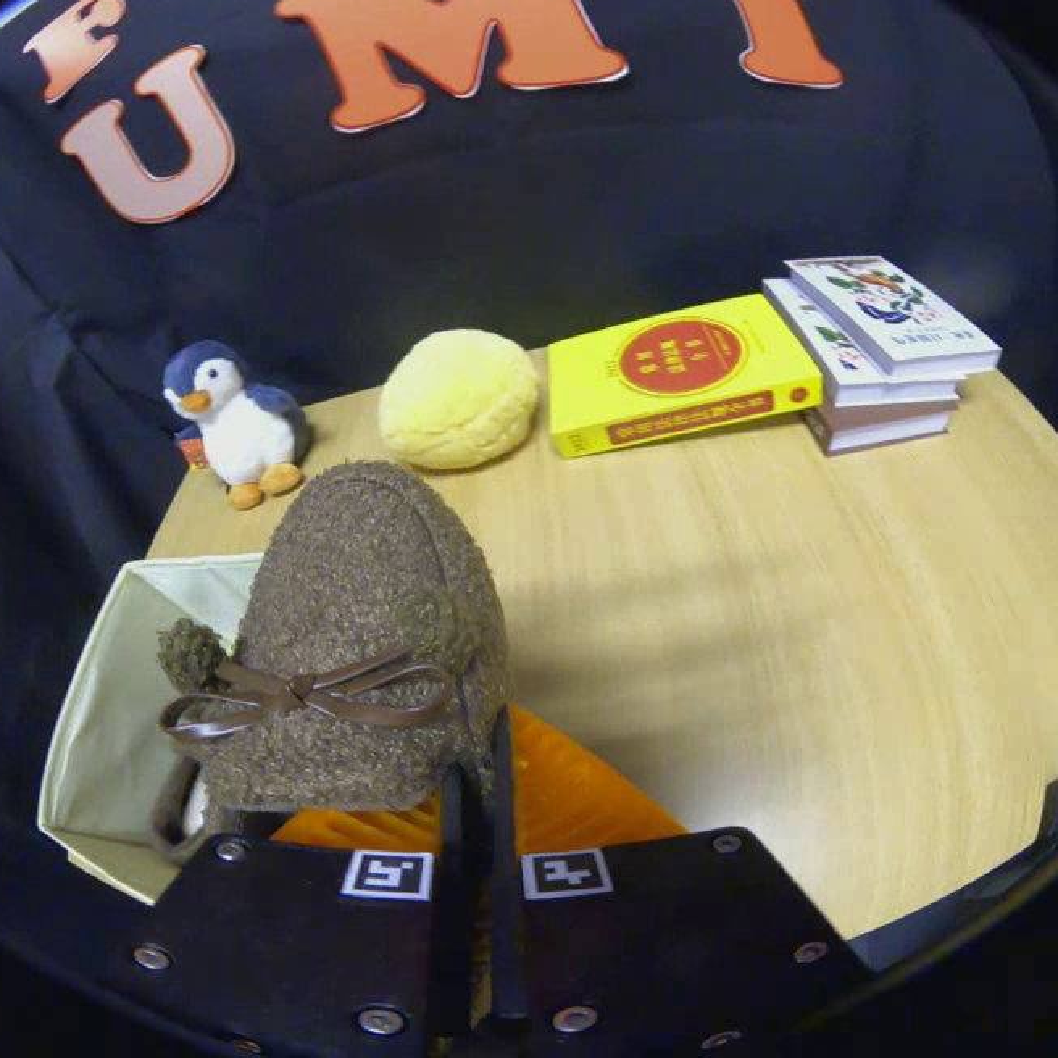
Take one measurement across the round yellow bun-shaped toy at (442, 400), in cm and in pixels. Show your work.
Physical span ≈ 15.7 cm
Opposite edges: (378, 400), (539, 400)
Span in pixels = 539 - 378 = 161 px
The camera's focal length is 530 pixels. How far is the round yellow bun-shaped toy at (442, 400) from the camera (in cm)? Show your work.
Distance = focal length * physical span / span in pixels = 530 * 15.7 / 161 = 51.7 cm
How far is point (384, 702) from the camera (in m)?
0.11
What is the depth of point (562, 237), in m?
0.58
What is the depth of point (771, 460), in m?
0.43
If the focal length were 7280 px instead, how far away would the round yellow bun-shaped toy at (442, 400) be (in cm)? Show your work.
Distance = focal length * physical span / span in pixels = 7280 * 15.7 / 161 = 709.9 cm
